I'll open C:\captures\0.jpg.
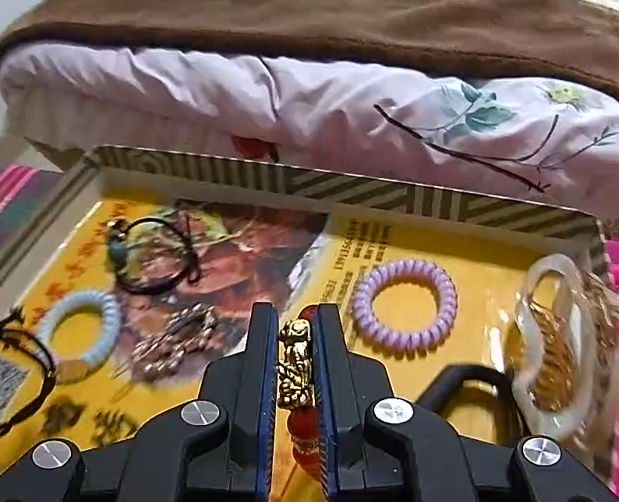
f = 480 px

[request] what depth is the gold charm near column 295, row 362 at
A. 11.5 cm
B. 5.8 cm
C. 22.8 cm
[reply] A
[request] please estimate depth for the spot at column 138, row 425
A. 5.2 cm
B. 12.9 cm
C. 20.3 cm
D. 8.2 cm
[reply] C
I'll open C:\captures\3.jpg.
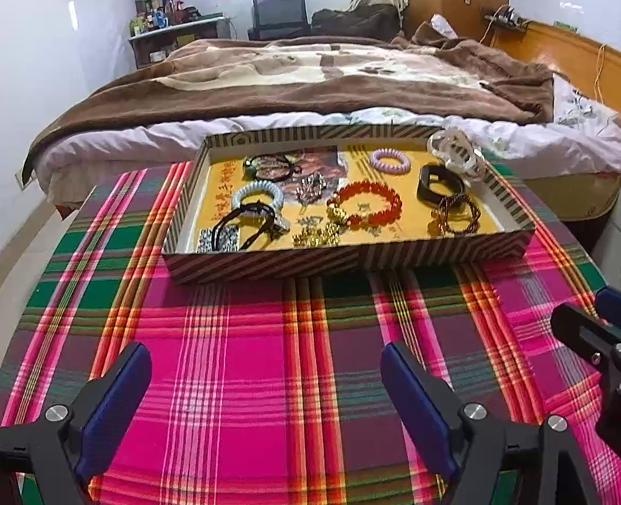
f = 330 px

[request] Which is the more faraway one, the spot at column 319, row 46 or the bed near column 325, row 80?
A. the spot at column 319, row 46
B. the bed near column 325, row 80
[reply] A
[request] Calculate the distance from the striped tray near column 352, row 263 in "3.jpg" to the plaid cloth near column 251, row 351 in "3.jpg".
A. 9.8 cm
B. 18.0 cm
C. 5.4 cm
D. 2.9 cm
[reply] A
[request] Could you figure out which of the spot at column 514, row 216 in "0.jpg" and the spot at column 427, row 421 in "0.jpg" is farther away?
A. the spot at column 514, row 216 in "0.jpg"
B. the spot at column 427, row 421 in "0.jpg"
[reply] A
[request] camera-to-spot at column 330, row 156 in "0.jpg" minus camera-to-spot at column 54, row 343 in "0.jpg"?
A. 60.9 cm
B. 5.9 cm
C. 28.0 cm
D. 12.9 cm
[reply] C
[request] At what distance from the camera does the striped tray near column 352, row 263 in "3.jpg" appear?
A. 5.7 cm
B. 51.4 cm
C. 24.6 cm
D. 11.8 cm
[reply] C
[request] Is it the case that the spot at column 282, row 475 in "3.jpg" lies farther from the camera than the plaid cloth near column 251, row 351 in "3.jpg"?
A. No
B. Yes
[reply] A
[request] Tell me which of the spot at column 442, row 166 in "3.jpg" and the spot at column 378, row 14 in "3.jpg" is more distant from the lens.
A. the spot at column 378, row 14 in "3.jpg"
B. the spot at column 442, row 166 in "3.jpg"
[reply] A
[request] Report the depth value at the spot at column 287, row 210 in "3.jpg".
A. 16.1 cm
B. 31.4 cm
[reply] B
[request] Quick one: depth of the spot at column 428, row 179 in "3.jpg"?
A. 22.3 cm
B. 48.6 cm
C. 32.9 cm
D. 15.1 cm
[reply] C
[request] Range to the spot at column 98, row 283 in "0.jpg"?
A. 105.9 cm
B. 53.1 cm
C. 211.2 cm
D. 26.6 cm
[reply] D
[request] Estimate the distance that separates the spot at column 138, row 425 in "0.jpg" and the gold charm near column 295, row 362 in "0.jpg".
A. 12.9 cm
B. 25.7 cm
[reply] A
